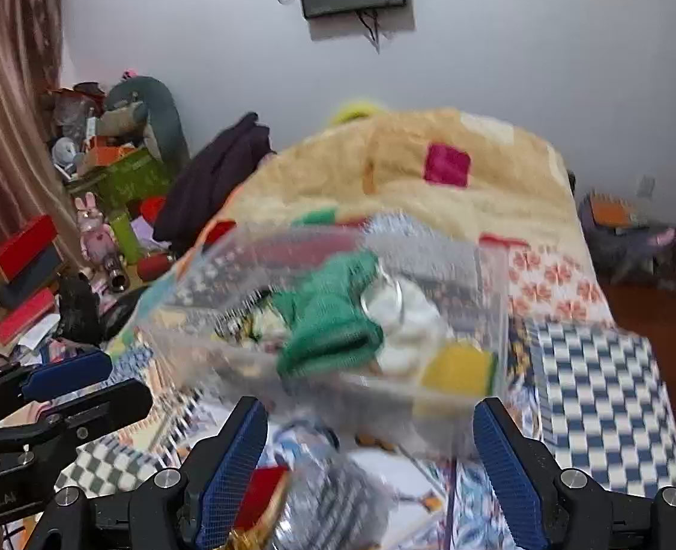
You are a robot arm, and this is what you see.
the surface at [591, 161] or the surface at [448, 480] farther away - The surface at [591, 161]
the surface at [485, 186] or the surface at [271, 388] farther away - The surface at [485, 186]
the surface at [386, 465] or the surface at [530, 247] farther away - The surface at [530, 247]
the surface at [649, 246]–the surface at [386, 465] distance - 130 centimeters
distance the surface at [271, 388] to the surface at [448, 480] - 13 centimeters
the surface at [649, 246] z distance from camera - 95 centimeters
